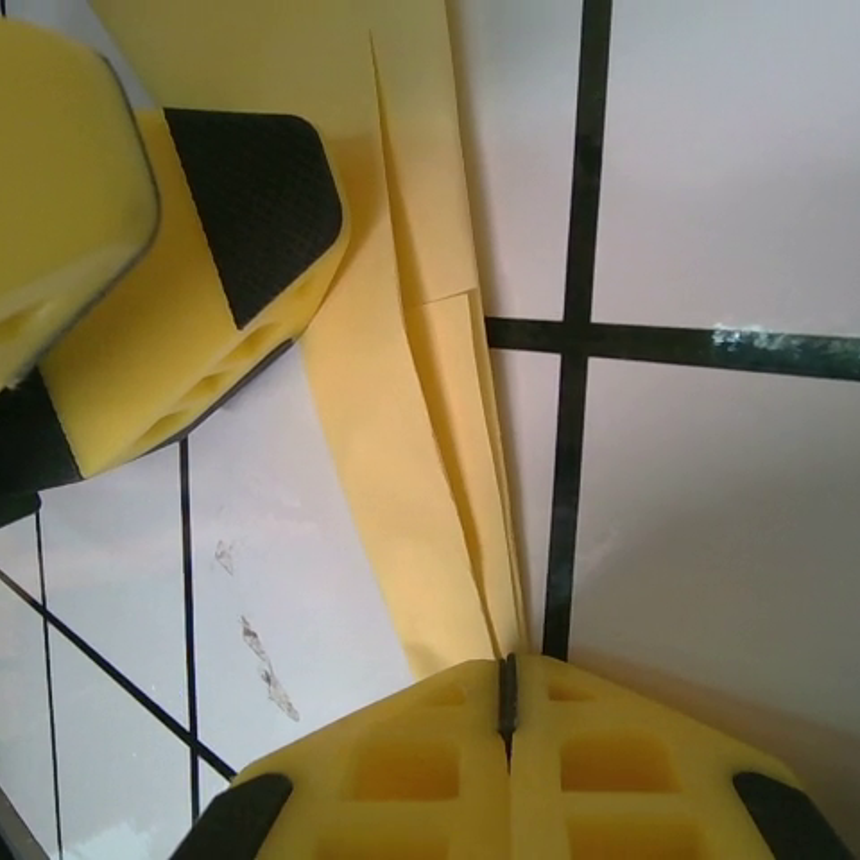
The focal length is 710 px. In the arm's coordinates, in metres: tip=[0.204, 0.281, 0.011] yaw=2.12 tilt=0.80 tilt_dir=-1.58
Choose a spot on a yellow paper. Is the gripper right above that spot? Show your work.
Yellow paper: at (226, 54)
Going straight down, the gripper lands at: (527, 689)
Error right in the picture ≈ -0.062 m
Error up in the picture ≈ 0.101 m
Picture right, in the arm's axes = (cos(yaw), sin(yaw)) = (cos(2.12), sin(2.12)) = (-0.522, 0.853)
Picture up, in the arm's axes = (-sin(yaw), cos(yaw)) = (-0.853, -0.522)
Move = error right × picture right + error up × picture up = -0.062 × (-0.522, 0.853) + 0.101 × (-0.853, -0.522) = (-0.054, -0.106) m
Goal = tip + move = (0.204, 0.281) + (-0.054, -0.106) = (0.150, 0.175) m
Distance to move = √((-0.054)² + (-0.106)²) = 0.119 m
Lined up (within 0.02 m)? 0.119 ≥ 0.02, so no
